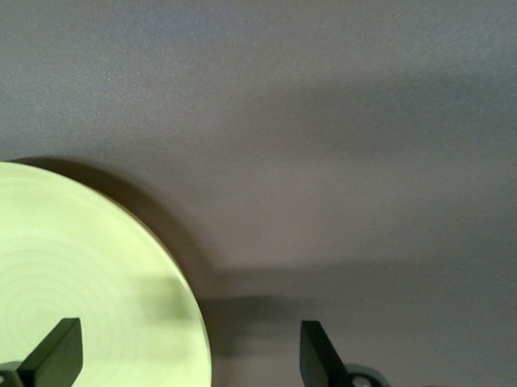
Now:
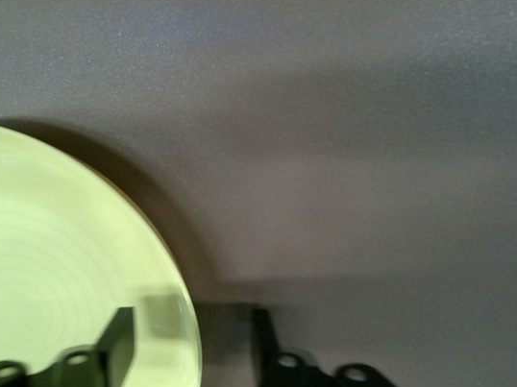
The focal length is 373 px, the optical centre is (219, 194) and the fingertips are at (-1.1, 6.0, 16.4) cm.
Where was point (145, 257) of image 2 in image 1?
[151, 262]
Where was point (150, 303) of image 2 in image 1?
[157, 303]
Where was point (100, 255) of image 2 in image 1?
[111, 264]
